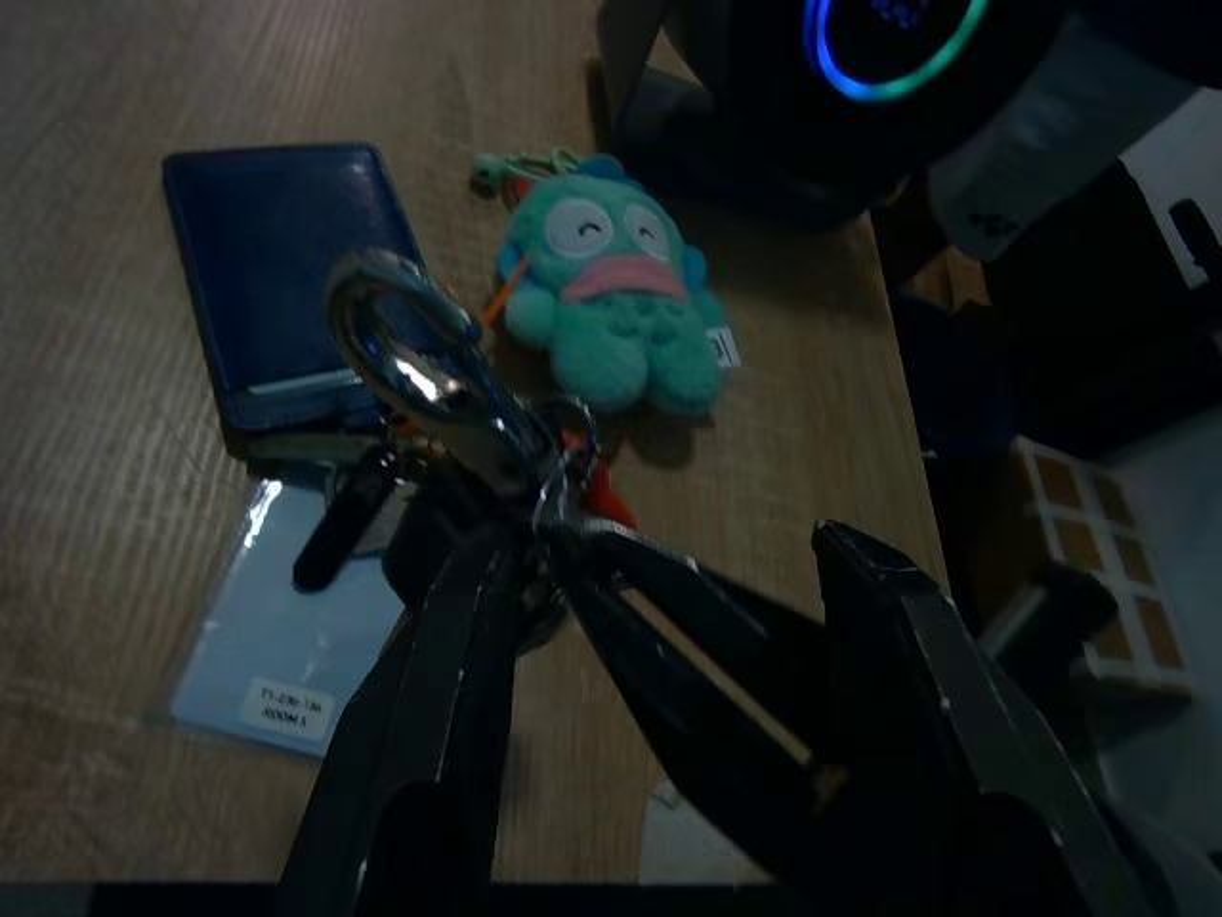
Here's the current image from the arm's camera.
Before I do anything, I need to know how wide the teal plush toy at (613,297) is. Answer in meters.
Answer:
0.095 m.
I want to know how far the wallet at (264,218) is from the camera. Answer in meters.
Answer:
0.234 m.
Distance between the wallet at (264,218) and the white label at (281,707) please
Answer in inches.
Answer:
5.8 in.
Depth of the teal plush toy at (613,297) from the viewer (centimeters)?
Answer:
25.3 cm.
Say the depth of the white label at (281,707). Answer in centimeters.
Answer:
19.0 cm.
